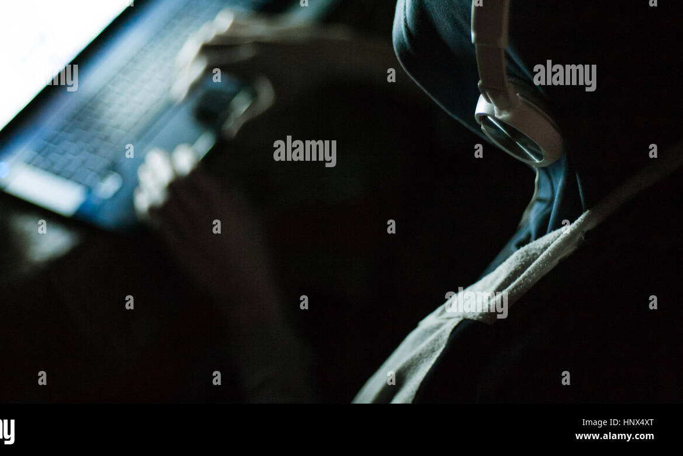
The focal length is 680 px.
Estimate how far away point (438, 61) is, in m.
0.487
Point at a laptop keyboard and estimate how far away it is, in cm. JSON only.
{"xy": [137, 87], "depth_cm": 71.9}
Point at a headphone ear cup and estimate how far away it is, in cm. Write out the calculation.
Position in the image: (522, 127)
Edges: (481, 95), (558, 158)
Apparent span = √((558 - 481)² + (158 - 95)²) = 99 px
True span ≈ 6.5 cm
Depth = focal length × true span / apparent span = 680 × 6.5 / 99 = 44.6 cm
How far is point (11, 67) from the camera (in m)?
0.638
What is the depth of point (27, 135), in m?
0.670
